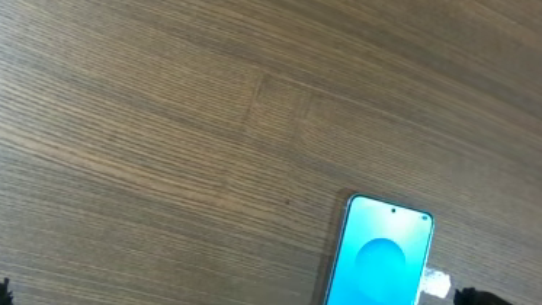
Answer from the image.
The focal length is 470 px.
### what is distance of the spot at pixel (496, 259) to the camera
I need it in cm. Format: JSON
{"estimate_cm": 37.8}

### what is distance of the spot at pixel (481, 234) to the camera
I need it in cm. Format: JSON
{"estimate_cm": 37.4}

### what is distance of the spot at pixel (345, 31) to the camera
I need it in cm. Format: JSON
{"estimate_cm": 34.0}

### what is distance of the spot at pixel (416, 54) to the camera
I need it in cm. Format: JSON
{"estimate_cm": 35.8}

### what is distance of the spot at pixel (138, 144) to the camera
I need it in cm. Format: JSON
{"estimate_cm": 29.2}

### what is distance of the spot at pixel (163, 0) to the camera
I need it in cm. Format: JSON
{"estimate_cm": 29.9}

